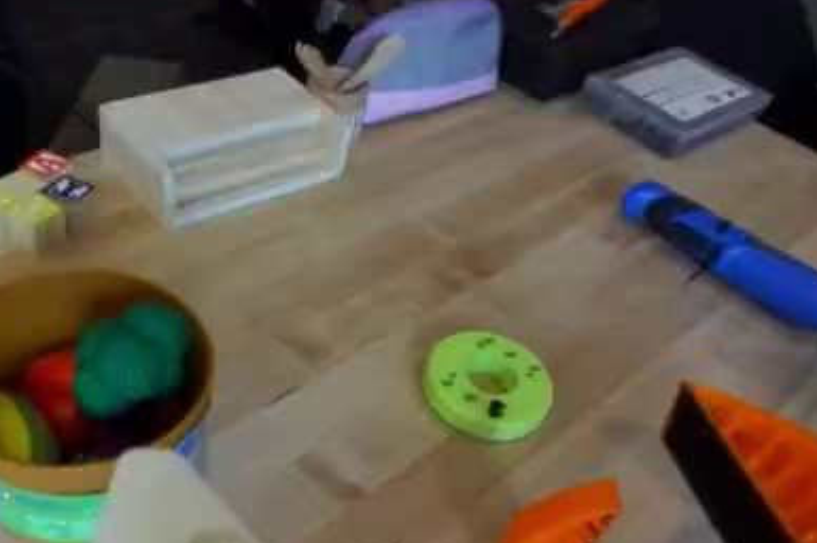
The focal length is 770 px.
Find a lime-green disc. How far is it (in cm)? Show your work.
Location: (487, 382)
Endpoints: (429, 356), (546, 415)
Apparent size = sqrt((546 - 429)^2 + (415 - 356)^2) = 131 px
Physical size ≈ 8.8 cm
Depth = focal length * physical size / apparent size = 770 * 8.8 / 131 = 51.7 cm
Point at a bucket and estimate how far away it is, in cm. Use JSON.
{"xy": [30, 317], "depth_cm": 43.4}
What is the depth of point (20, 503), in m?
0.37
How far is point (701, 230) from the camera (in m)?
0.67
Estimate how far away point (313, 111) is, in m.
0.69
